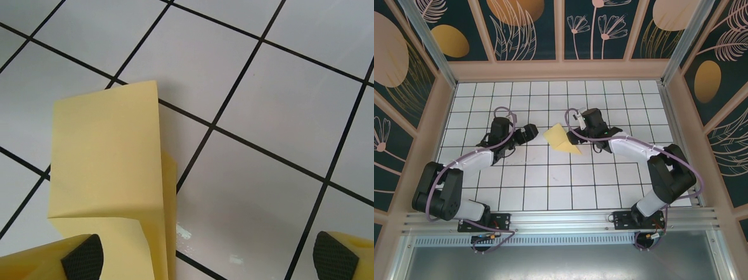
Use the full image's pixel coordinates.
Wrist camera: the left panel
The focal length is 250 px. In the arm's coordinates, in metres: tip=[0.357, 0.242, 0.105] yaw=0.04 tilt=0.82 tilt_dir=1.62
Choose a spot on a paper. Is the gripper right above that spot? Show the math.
Paper: at (105, 152)
Where the gripper would land: (209, 247)
Gap right in the image ≈ -0.080 m
Gap up in the image ≈ 0.069 m
Image right, in the arm's axes = (cos(yaw), sin(yaw)) = (cos(0.04), sin(0.04)) = (0.999, 0.040)
Image up, in the arm's axes = (-sin(yaw), cos(yaw)) = (-0.040, 0.999)
Move = gap right × image right + gap up × image up = -0.080 × (0.999, 0.040) + 0.069 × (-0.040, 0.999) = (-0.083, 0.066) m
New position = tip + move = (0.357, 0.242) + (-0.083, 0.066) = (0.274, 0.308) m
Distance to move = √((-0.083)² + 0.066²) = 0.106 m
Lined up (within 0.02 m)? 0.106 ≥ 0.02, so no
